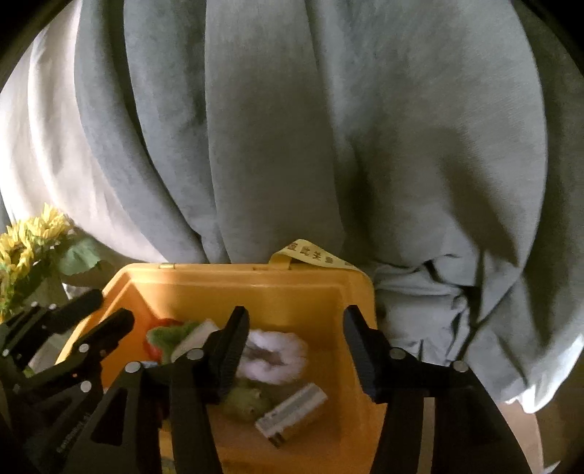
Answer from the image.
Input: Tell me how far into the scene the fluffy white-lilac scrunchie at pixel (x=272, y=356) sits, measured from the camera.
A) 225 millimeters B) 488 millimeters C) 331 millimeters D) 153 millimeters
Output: A) 225 millimeters
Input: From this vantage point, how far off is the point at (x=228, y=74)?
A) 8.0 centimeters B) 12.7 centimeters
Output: B) 12.7 centimeters
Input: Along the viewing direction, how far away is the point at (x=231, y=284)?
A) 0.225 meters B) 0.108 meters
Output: A) 0.225 meters
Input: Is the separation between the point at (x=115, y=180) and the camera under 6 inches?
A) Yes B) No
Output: B) No
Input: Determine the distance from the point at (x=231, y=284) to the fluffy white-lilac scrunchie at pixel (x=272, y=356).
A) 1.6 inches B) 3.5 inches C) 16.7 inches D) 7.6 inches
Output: B) 3.5 inches
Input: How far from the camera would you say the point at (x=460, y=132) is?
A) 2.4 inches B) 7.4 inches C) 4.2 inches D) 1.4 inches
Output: C) 4.2 inches
